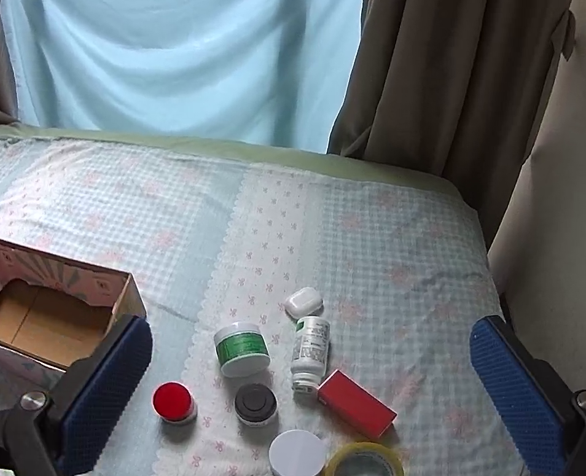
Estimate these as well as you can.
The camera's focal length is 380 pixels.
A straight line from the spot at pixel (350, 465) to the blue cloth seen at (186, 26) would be 109.7 cm long.
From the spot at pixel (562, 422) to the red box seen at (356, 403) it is 42.1 cm.
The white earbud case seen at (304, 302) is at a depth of 58.7 cm.
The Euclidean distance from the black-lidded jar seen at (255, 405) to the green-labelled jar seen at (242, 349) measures 7.5 cm.
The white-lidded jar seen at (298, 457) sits 39.6 cm from the camera.
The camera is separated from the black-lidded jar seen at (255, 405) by 43.9 cm.
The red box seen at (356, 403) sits 44.6 cm from the camera.
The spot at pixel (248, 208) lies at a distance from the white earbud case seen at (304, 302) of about 25.5 cm.
